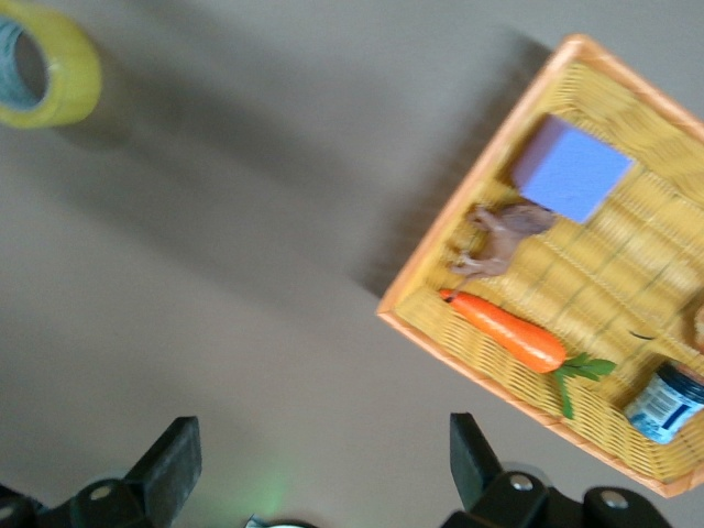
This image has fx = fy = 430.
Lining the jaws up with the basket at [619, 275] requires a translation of 283 mm right and 19 mm up.
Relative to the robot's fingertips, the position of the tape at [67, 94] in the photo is higher.
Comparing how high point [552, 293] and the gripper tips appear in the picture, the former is higher.
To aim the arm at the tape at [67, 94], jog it 259 mm left and 194 mm up.
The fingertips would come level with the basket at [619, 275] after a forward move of 267 mm.
